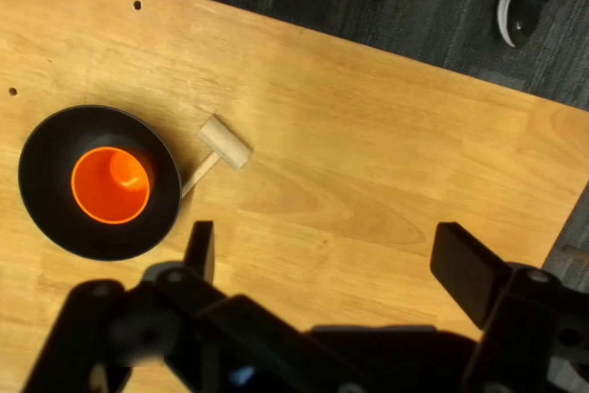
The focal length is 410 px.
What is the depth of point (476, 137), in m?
0.473
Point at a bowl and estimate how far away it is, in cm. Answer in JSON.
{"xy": [49, 202], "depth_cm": 48.2}
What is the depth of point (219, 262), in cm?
53.1
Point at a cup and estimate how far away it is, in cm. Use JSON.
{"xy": [111, 186], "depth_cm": 48.4}
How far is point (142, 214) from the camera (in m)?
0.496
